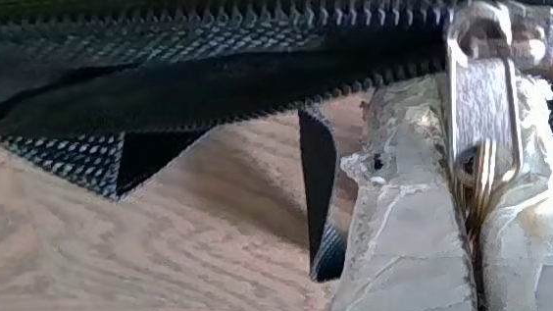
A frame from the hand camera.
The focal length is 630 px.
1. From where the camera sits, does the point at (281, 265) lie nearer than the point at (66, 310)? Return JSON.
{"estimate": true}
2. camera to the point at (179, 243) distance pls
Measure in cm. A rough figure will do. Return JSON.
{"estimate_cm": 34}
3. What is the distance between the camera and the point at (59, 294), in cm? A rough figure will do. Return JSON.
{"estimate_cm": 38}
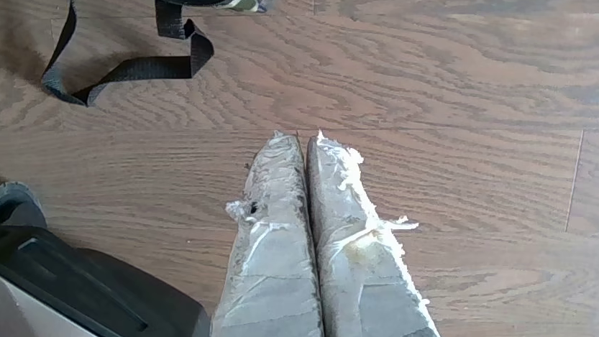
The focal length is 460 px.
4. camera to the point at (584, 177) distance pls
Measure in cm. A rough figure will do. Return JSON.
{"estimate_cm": 58}
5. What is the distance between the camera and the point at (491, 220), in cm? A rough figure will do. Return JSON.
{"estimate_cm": 59}
